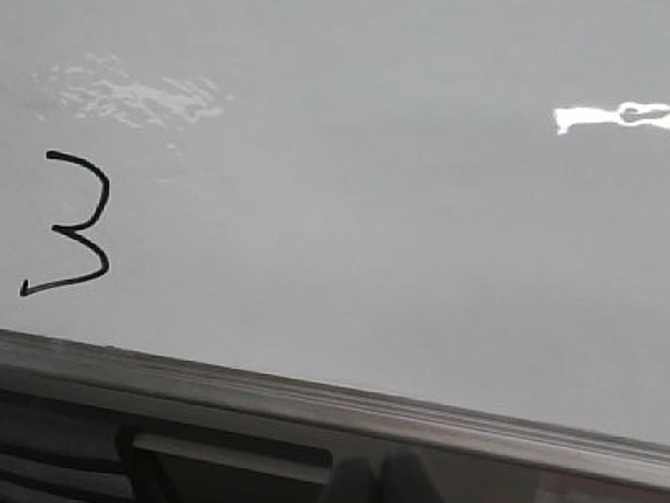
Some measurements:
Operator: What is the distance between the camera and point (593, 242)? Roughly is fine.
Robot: Maybe 0.32 m.
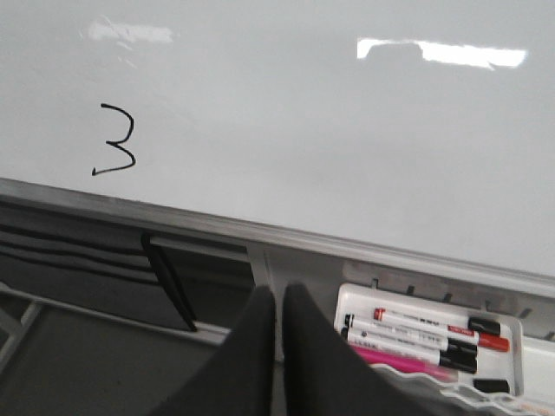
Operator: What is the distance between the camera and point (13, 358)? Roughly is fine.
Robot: Maybe 1.22 m.
